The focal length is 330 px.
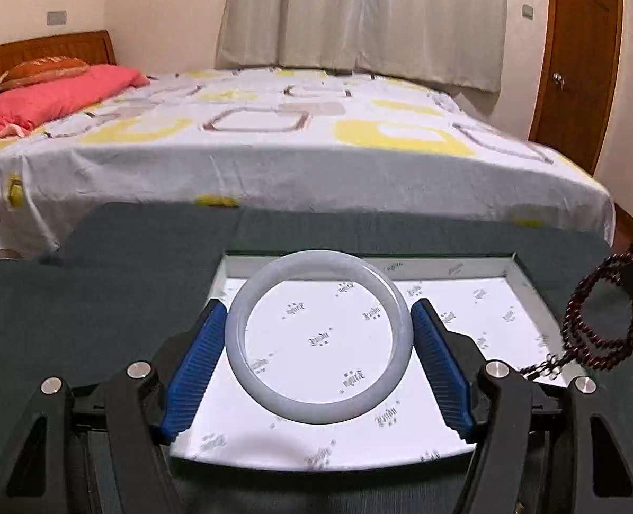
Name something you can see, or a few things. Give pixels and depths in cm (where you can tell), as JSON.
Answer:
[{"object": "pale bangle", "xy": [315, 413]}, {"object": "tray", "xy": [522, 276], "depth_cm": 31.3}, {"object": "tabletop", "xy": [29, 331]}]

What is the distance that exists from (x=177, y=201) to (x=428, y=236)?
406mm

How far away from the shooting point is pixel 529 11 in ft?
4.182

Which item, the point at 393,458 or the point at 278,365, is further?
the point at 278,365

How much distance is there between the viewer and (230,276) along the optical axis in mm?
331

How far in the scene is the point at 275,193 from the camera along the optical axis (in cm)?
51.1

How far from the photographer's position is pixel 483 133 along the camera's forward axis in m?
0.694

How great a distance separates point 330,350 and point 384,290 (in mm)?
161

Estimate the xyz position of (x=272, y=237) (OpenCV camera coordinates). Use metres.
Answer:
(-0.060, -0.026, 0.436)

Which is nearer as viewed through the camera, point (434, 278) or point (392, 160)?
point (434, 278)

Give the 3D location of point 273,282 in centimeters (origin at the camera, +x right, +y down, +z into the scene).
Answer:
(-1.7, 1.0, 12.5)

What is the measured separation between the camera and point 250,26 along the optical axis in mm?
1443

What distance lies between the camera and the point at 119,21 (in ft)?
4.610

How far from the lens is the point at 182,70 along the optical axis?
5.387 feet

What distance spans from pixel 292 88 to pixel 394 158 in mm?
751

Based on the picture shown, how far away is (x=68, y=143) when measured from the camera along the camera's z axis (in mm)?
526

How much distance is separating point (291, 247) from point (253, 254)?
95 mm

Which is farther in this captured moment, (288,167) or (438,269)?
(288,167)
